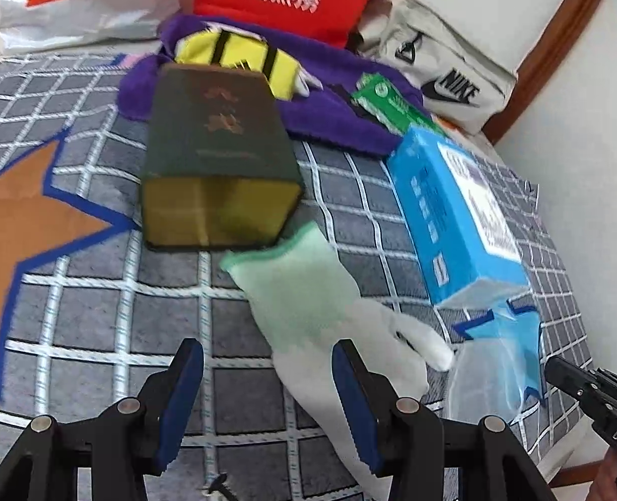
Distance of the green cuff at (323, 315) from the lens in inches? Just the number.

6.9

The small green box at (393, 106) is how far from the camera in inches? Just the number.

13.2

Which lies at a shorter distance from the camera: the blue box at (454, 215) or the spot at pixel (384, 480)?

spot at pixel (384, 480)

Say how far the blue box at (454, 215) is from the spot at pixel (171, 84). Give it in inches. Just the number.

8.2

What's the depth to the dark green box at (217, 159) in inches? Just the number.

5.2

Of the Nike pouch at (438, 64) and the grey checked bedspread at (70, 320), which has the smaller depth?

grey checked bedspread

